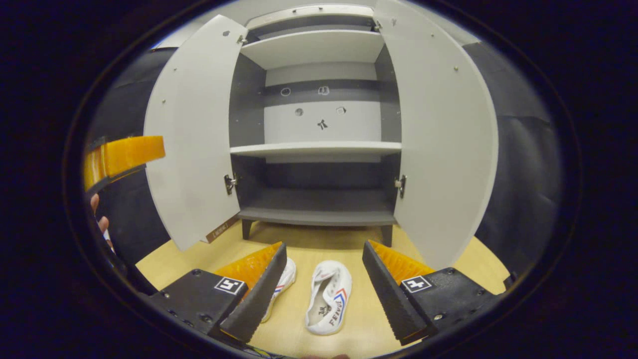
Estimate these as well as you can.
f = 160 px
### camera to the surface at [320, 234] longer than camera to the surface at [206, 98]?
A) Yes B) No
A

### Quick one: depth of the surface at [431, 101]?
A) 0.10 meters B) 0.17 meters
B

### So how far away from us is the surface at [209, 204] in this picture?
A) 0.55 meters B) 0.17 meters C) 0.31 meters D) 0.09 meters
C

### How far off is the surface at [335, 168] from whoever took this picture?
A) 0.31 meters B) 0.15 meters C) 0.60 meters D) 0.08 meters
C

